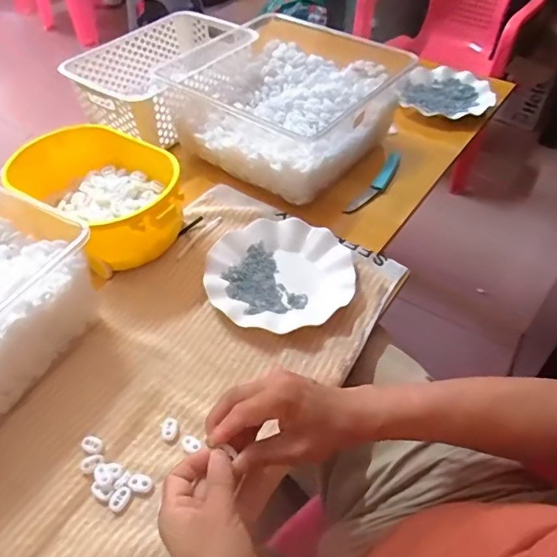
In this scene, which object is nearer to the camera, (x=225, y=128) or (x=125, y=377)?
(x=125, y=377)

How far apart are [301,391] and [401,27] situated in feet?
5.392

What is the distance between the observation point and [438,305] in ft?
4.080

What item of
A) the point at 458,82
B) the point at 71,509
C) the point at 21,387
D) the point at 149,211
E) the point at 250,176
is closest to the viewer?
the point at 71,509

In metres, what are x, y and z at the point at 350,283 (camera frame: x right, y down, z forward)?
(0.088, 0.006, 0.602)

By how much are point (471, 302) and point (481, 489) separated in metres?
0.820

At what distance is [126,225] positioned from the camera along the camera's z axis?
1.868ft

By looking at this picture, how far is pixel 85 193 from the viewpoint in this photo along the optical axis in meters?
0.691

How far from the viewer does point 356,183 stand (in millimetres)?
811

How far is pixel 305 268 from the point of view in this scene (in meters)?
0.650

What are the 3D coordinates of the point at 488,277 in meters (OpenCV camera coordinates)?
(0.621, -0.002, 1.450)

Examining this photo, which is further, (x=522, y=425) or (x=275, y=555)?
(x=275, y=555)

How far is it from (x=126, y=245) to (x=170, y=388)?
0.607 feet

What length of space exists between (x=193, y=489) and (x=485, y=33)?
1764 mm

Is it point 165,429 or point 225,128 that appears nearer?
point 165,429

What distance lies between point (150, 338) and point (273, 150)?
32.2 centimetres

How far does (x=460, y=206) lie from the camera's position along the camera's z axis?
144.0 centimetres

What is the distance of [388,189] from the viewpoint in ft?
2.469

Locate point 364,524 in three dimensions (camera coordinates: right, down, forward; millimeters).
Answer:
(91, 259, 519)

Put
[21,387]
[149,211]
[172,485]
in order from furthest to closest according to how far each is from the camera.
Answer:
[149,211]
[21,387]
[172,485]

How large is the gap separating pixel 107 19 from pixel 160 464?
2.648m

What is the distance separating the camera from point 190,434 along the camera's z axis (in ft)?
1.610

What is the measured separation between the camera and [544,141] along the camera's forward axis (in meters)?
1.910
